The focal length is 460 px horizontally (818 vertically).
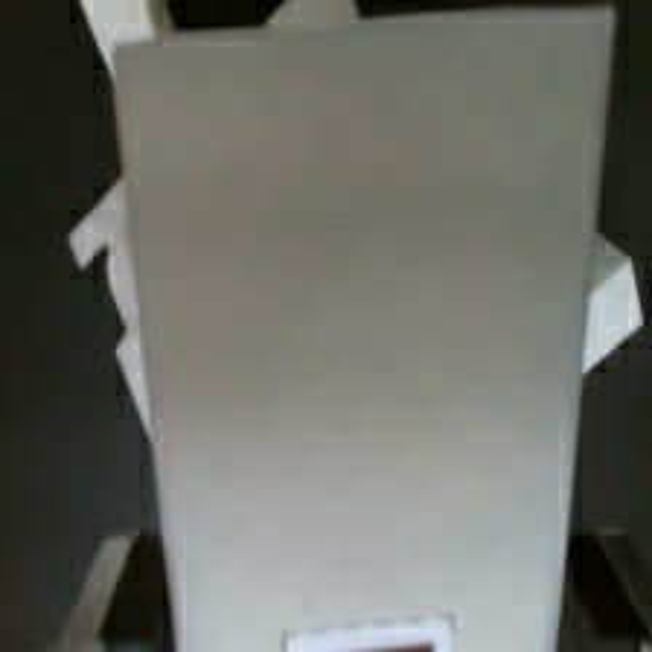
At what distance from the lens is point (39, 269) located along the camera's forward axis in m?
0.22

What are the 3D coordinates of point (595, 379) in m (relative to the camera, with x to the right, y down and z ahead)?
(0.142, 0.018, 0.248)

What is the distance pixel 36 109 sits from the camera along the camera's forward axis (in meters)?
0.20

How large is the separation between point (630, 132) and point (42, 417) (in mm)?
300

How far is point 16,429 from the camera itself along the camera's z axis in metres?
0.23

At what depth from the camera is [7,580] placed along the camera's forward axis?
25.0 cm

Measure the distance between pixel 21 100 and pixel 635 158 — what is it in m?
0.28

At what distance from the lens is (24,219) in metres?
0.21

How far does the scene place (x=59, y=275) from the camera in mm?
217

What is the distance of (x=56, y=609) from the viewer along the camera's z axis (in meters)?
0.26

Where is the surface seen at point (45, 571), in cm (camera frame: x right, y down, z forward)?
(-15.6, 7.7, 25.1)

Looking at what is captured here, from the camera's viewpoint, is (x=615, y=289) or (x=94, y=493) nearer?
(x=615, y=289)

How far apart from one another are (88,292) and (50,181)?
0.03 m

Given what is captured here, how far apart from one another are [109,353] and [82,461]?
0.04 m

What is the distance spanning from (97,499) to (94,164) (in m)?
0.10

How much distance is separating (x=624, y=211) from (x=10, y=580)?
0.34m

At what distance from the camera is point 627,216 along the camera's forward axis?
22.9 centimetres

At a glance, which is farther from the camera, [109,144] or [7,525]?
[7,525]

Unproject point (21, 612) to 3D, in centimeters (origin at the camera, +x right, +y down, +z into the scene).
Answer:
(-17.2, 9.1, 25.5)

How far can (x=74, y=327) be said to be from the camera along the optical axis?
223 mm
